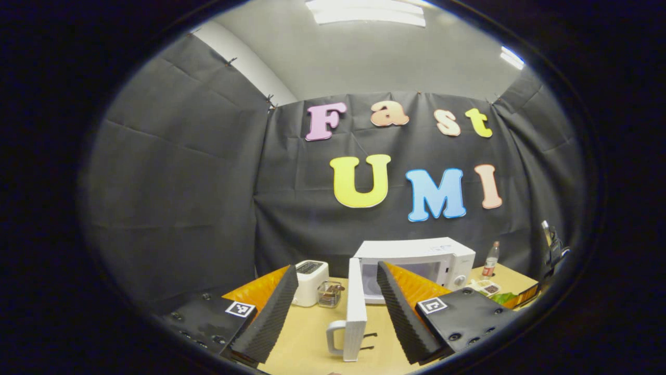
Input: Is the point at <388, 213> at a shallower depth than the point at <268, 70>? True or false?
Output: true
Input: The point at <222, 219> and the point at <270, 251>: which of them is farther from the lens?
Output: point at <270, 251>
Input: Say whether the point at <324, 224> is located less than 50 centimetres from the camera that shot this. True or false?
Output: false
Input: Estimate depth: the point at <197, 147>. Report lengths in centimeters.
Output: 60.7
Input: How far is the point at <324, 224> from the point at <388, 213>, in centimeters?
Output: 35.1
Input: depth of the point at <270, 197>
Report lengths in centimeters.
Output: 97.9
Input: what's the real distance the point at <222, 219> to the point at <268, 70>
Report lengths in centimeters.
Output: 240.2
